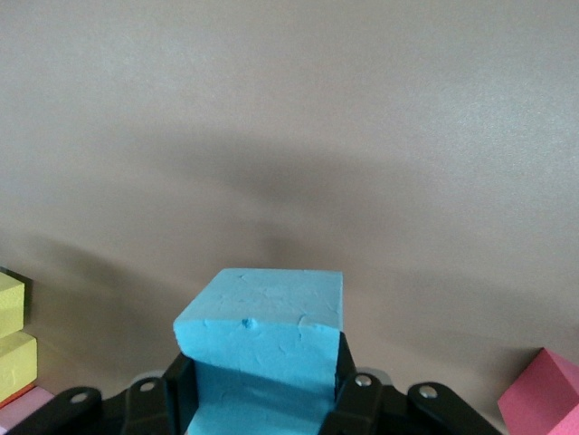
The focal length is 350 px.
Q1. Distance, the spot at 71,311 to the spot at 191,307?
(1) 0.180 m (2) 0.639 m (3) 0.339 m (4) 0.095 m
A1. (3)

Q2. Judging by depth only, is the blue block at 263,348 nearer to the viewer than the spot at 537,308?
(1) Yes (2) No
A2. (1)

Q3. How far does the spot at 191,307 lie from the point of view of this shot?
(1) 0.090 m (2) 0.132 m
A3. (2)

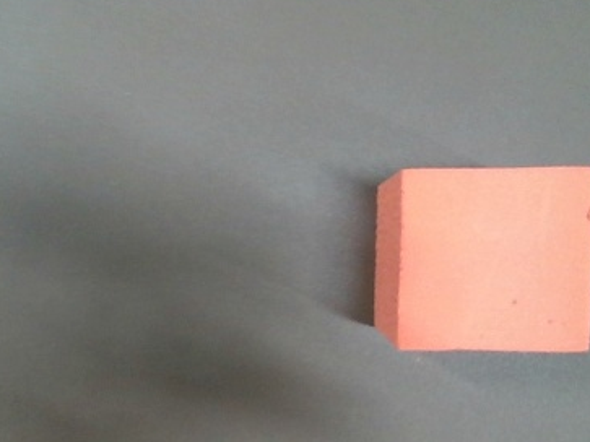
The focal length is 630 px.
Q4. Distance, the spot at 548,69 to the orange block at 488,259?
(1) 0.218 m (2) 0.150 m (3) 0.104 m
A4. (3)

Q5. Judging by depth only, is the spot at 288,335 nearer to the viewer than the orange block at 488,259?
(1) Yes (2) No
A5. (2)

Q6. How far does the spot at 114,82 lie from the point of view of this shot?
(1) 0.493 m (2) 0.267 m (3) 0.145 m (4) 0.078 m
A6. (2)

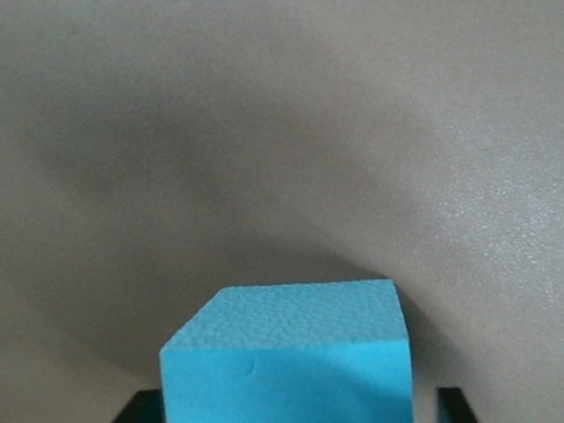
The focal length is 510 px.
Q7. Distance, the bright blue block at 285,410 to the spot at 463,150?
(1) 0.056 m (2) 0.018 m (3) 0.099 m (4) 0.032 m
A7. (3)

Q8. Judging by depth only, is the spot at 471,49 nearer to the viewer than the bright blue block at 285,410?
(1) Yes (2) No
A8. (2)

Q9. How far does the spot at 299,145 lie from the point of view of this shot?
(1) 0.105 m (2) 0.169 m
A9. (2)

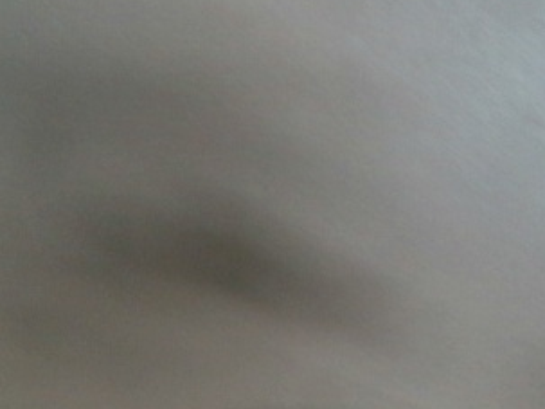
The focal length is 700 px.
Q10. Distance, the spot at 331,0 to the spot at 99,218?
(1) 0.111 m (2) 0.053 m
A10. (1)

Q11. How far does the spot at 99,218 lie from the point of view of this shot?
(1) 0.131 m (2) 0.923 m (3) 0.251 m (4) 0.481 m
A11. (3)

